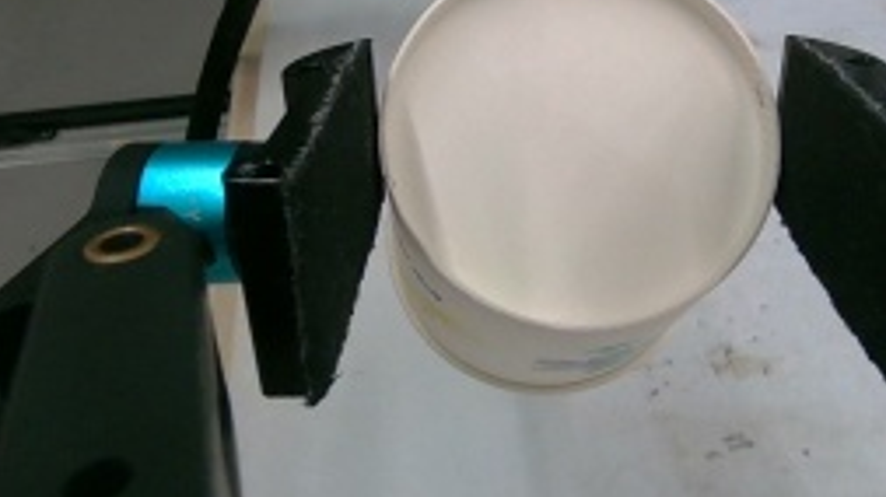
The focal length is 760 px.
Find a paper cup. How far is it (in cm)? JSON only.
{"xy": [583, 138], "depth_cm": 10.9}
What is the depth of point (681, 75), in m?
0.111
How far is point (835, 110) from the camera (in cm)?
9.4
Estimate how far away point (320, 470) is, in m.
0.241
